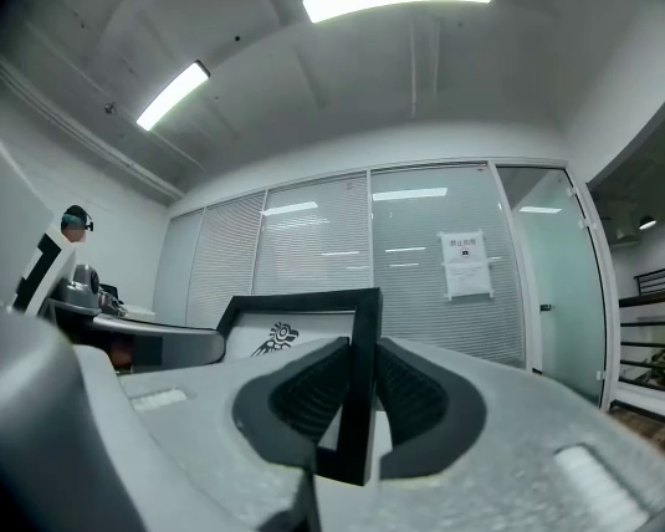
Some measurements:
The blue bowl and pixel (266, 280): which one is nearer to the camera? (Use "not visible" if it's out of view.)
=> not visible
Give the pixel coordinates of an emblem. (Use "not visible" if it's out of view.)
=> (280, 337)
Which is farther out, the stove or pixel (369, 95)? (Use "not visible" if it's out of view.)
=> not visible
